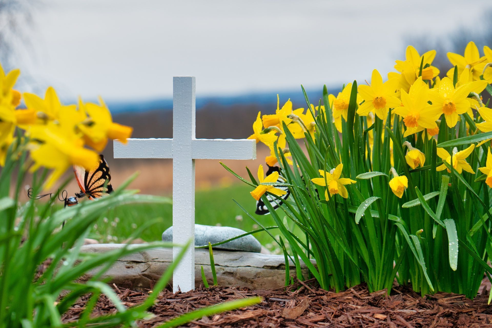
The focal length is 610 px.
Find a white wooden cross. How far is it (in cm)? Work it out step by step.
Position in the image: (184, 169)
Endpoints: (183, 290), (186, 76)
Apparent span = √((186 − 183)² + (290 − 76)²) = 214 px
Physical span ≈ 34.1 cm
Depth = focal length × physical span ÷ apparent span = 610 × 34.1 ÷ 214 = 97.2 cm
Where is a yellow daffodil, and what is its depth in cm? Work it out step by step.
Position in the image: (58, 150)
Endpoints: (30, 135), (96, 164)
Apparent span = √((96 − 30)² + (164 − 135)²) = 72 px
Physical span ≈ 6.8 cm
Depth = focal length × physical span ÷ apparent span = 610 × 6.8 ÷ 72 = 57.6 cm
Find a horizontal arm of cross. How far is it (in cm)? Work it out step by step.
Position in the image: (196, 146)
Endpoints: (114, 149), (255, 149)
Apparent span = 255 − 114 = 141 px
Physical span ≈ 22.4 cm
Depth = focal length × physical span ÷ apparent span = 610 × 22.4 ÷ 141 = 96.9 cm
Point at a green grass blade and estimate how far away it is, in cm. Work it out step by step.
Position in the image: (452, 243)
Endpoints: (450, 218), (455, 270)
Apparent span = √((455 − 450)² + (270 − 218)²) = 52 px
Physical span ≈ 6.9 cm
Depth = focal length × physical span ÷ apparent span = 610 × 6.9 ÷ 52 = 80.9 cm
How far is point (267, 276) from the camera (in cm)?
102.5
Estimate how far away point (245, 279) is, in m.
1.031
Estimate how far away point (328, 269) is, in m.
0.956
